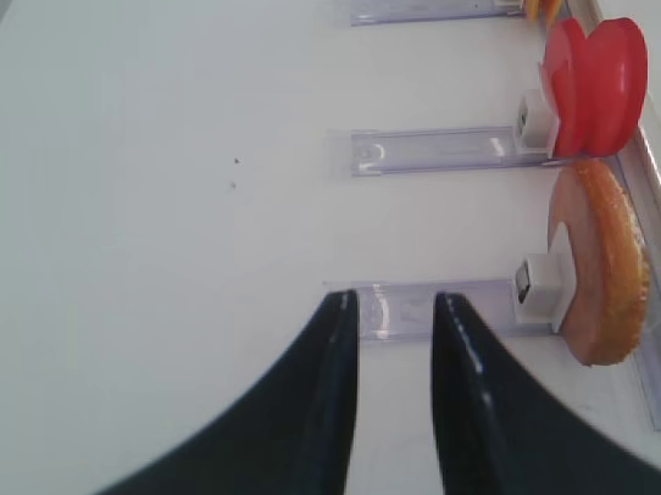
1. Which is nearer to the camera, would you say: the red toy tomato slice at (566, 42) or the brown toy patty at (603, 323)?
The brown toy patty, it seems.
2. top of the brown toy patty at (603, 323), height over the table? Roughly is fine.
Its top is 10 centimeters up.
